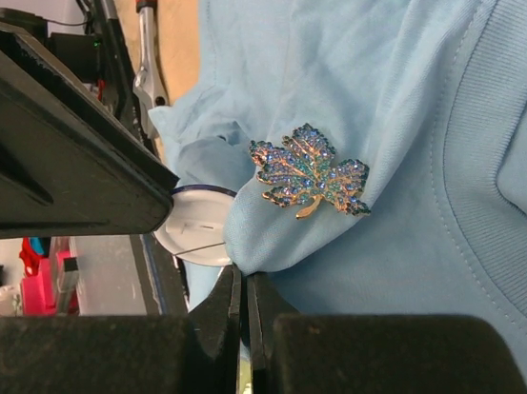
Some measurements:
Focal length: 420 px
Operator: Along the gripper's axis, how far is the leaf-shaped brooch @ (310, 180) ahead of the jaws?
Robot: 1.5 cm
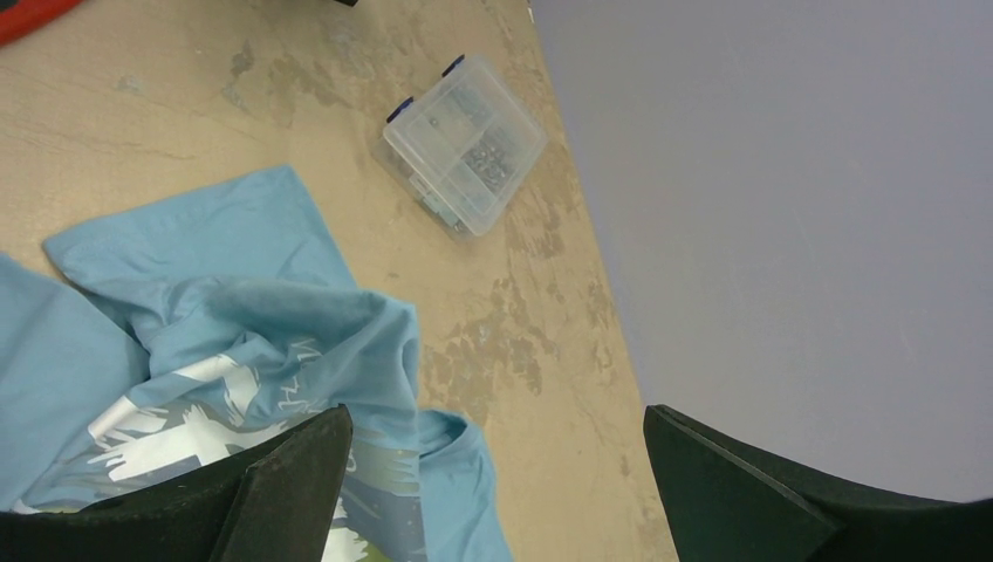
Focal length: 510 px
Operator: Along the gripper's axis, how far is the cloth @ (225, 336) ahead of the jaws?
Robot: 12.7 cm
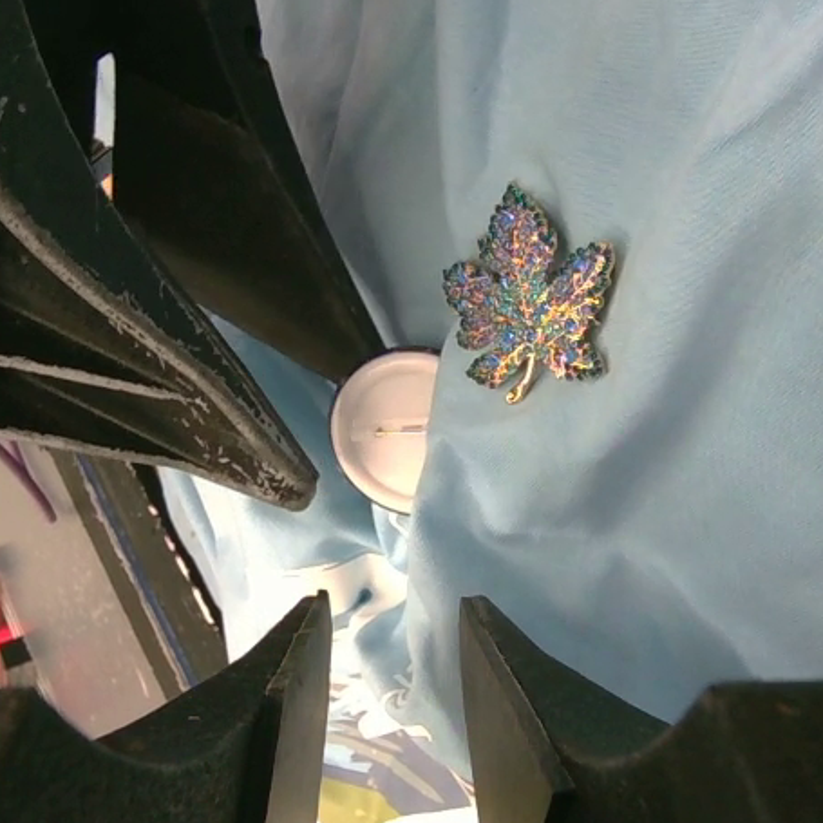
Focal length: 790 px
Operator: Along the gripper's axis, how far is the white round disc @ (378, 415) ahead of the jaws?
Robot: 5.0 cm
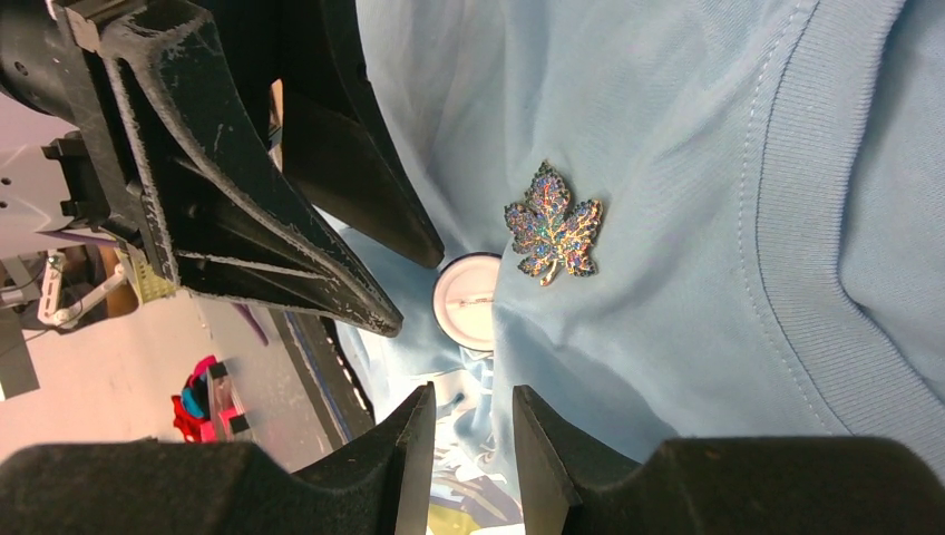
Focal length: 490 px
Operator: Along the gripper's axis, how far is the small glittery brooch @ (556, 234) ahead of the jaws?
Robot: 4.7 cm
